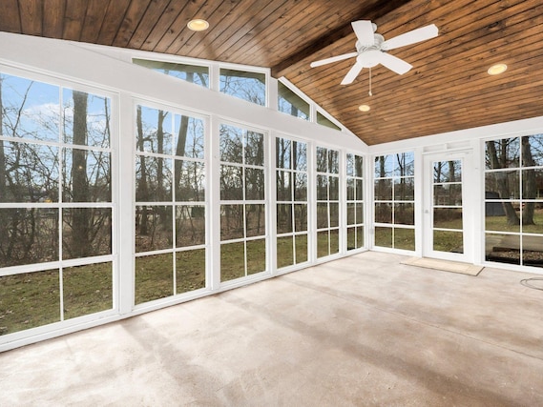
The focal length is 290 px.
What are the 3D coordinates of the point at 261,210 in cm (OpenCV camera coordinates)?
(-15, 10, 445)

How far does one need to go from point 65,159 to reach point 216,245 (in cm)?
186

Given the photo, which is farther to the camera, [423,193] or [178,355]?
[423,193]

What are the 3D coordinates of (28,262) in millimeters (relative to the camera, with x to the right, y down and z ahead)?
(-2147, 525, 2652)

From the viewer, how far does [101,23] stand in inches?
102

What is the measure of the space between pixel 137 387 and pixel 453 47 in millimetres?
4517

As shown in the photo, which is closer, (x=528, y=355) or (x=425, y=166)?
(x=528, y=355)

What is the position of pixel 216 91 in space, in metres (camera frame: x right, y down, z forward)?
(-0.73, -1.49, 3.86)

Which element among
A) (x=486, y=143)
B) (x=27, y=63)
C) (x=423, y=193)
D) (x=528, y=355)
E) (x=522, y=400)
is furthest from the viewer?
(x=423, y=193)

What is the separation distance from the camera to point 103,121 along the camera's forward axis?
3.06 metres

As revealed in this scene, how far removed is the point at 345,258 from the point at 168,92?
433 cm

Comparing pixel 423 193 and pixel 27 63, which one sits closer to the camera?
pixel 27 63

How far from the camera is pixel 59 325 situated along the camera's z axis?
2772 mm

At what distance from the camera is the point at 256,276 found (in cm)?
437

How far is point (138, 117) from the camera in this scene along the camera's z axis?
3312 mm

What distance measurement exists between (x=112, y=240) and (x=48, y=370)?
1.21 meters

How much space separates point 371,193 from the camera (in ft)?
21.8

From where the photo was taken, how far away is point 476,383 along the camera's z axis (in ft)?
6.17

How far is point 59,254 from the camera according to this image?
2795mm

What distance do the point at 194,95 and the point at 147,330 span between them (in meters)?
2.69

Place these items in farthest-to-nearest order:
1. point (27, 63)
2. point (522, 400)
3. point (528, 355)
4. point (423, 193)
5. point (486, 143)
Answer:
point (423, 193) → point (486, 143) → point (27, 63) → point (528, 355) → point (522, 400)

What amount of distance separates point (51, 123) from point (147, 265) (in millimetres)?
1677

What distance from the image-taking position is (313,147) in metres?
5.25
